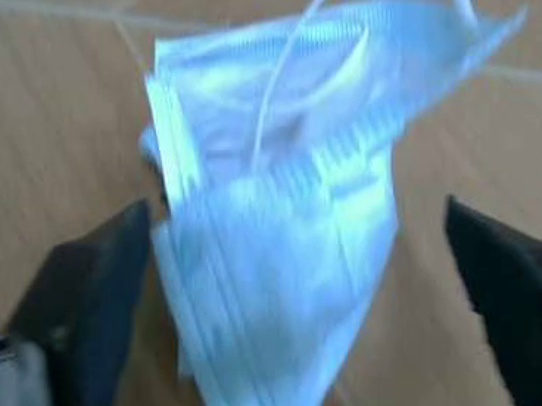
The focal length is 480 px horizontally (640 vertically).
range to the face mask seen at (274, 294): 0.122 m.
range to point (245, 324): 0.120 m.
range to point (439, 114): 0.178 m.
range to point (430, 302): 0.149 m.
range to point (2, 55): 0.189 m.
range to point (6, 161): 0.169 m.
